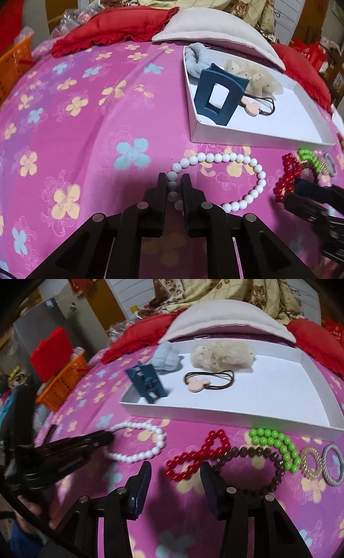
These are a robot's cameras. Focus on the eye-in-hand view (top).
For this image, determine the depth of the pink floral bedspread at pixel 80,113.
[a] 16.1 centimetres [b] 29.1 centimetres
a
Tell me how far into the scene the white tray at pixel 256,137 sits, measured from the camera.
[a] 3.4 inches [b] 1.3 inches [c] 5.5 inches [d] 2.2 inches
c
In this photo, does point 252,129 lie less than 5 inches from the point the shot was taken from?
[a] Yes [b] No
b
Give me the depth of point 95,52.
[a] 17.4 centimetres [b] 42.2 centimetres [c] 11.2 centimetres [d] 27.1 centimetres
d
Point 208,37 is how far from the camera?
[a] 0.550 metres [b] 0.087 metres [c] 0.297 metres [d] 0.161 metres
c
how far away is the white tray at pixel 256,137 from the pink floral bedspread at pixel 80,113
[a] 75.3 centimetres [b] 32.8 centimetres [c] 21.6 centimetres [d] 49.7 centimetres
c
